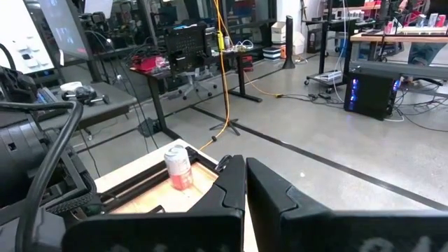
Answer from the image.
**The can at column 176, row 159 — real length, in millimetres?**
127mm

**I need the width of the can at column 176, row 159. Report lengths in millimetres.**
62mm

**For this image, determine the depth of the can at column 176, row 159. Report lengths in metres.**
0.614m

